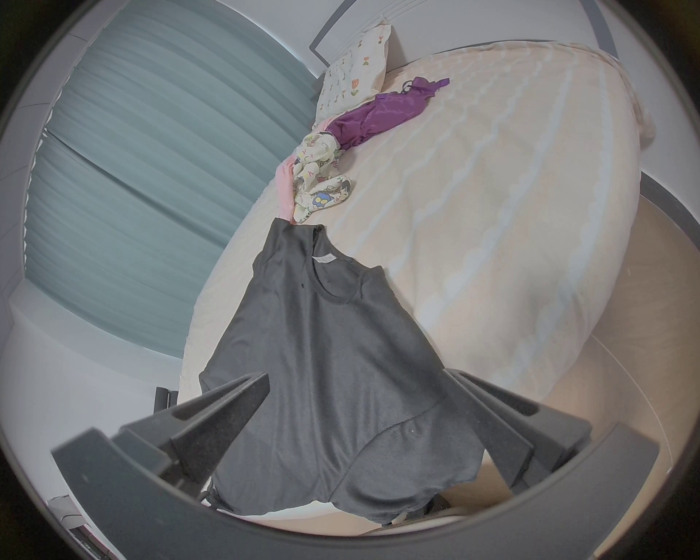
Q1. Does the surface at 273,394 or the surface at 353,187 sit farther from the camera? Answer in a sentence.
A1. In terms of distance to the camera, between the surface at 273,394 and the surface at 353,187 the larger belongs to the surface at 353,187.

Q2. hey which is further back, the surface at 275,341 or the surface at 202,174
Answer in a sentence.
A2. Of the surface at 275,341 and the surface at 202,174, the one farther from the camera is the surface at 202,174.

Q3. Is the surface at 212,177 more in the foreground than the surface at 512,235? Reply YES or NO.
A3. NO

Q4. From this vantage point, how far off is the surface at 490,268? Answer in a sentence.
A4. From the viewpoint of this photo, the surface at 490,268 is 13.2 centimeters away.

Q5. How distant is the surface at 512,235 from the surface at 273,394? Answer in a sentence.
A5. The distance separating the surface at 273,394 and the surface at 512,235 is roughly 33.2 centimeters.

